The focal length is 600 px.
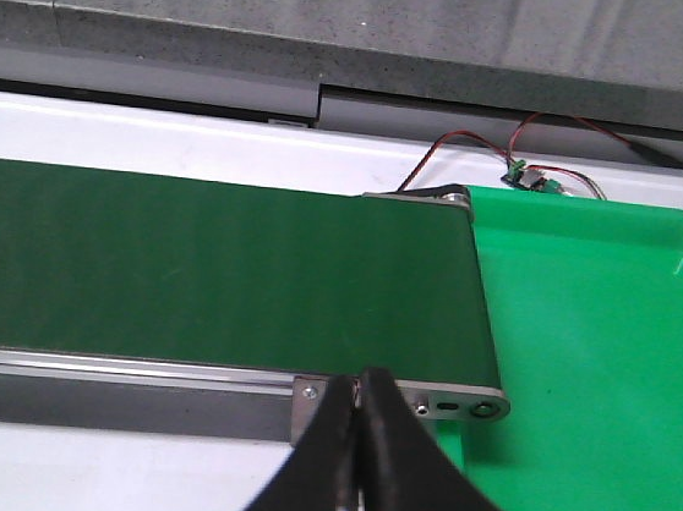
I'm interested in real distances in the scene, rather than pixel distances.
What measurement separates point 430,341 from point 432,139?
31.1 centimetres

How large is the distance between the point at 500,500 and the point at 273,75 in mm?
387

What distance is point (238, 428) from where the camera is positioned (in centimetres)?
34.5

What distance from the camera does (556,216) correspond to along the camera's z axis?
1.613 ft

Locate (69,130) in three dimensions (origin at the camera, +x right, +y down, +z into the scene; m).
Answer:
(-0.239, -0.110, 0.539)

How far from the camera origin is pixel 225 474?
13.22 inches

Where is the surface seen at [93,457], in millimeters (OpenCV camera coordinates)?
(-135, 110, 334)

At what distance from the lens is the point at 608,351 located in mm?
420

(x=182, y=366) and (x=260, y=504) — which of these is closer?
(x=260, y=504)

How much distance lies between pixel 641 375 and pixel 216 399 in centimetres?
28.3

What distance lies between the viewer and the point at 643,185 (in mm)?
574

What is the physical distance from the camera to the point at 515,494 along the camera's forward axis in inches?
13.35

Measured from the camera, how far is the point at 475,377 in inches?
12.39

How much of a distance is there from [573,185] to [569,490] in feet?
0.999

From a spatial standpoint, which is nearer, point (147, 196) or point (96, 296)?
point (96, 296)

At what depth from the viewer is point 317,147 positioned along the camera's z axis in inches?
22.19

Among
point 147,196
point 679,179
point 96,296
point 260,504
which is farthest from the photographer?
point 679,179

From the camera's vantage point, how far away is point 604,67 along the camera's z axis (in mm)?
540

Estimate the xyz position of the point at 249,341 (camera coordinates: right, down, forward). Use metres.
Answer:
(-0.048, 0.045, 0.317)

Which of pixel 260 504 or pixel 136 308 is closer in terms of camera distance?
pixel 260 504

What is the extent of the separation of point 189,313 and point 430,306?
135mm

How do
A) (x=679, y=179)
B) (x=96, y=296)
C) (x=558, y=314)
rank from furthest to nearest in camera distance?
(x=679, y=179) > (x=558, y=314) > (x=96, y=296)
